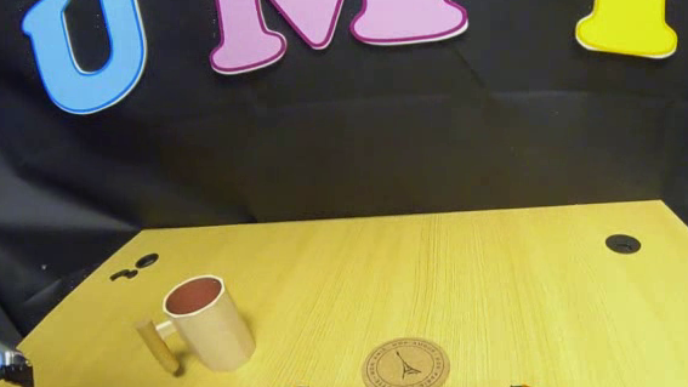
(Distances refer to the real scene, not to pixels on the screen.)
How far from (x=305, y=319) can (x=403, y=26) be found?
44.9cm

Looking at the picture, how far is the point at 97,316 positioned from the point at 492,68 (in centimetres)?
76.1

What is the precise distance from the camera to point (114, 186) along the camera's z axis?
758mm

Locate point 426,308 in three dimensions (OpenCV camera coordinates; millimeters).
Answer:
(96, 154, 438)

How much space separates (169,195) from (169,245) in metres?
0.115

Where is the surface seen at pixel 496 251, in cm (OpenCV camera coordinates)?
(21.6, 9.2, 52.1)

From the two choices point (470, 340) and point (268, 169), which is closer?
point (470, 340)

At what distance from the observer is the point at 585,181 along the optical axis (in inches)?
22.04

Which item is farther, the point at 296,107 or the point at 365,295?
the point at 296,107

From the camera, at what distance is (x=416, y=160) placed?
60.6 cm

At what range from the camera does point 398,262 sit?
0.548 metres

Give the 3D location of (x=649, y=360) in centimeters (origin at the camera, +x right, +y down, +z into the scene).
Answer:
(29.8, 18.4, 26.4)

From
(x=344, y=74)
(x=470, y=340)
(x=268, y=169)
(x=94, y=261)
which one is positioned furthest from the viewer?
(x=94, y=261)

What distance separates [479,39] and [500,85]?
82 millimetres

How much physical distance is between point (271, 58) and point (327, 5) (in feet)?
0.380

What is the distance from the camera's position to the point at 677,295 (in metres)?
0.330

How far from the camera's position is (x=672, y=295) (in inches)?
13.12

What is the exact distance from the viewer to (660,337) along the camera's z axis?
28.5 centimetres

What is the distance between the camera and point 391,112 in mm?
563

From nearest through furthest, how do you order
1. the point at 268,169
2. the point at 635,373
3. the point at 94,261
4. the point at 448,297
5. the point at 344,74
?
the point at 635,373 < the point at 448,297 < the point at 344,74 < the point at 268,169 < the point at 94,261

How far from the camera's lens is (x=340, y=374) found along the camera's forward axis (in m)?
0.364

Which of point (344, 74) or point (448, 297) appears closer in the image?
point (448, 297)

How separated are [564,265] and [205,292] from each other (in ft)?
1.492
